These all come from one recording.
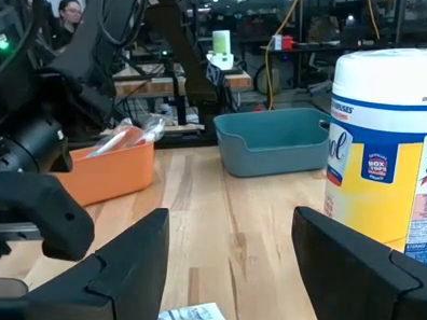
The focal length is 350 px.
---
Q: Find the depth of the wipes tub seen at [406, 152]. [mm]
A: 242 mm
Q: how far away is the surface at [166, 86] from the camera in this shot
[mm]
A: 1645 mm
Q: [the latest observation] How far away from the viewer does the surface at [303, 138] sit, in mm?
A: 710 mm
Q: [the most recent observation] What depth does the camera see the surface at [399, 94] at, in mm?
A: 229 mm
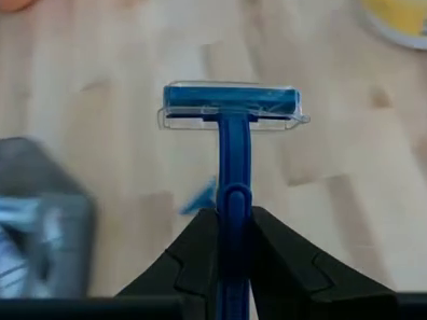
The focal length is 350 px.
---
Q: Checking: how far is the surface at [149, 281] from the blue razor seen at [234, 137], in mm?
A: 54 mm
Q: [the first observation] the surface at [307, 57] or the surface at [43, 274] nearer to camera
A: the surface at [43, 274]
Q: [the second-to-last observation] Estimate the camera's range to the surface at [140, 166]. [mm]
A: 541 mm
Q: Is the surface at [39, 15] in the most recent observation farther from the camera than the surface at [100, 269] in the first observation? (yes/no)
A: yes
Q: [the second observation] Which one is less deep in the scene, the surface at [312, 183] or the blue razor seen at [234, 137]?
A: the blue razor seen at [234, 137]
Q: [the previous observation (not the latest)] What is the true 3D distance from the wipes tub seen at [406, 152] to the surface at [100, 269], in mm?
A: 236 mm
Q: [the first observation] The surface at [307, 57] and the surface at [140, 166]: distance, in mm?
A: 3335 mm
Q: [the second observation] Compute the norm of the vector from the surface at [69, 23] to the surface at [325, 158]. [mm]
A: 314 mm
